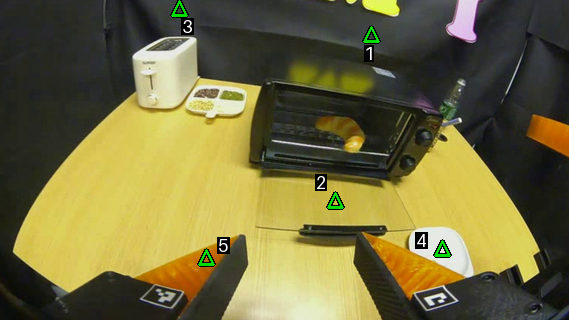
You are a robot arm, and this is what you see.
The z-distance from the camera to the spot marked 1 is 28 inches.
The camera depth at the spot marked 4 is 14 inches.
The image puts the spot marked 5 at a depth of 5 inches.
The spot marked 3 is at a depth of 24 inches.
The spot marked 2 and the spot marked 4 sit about 9 inches from each other.
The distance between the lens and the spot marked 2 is 17 inches.
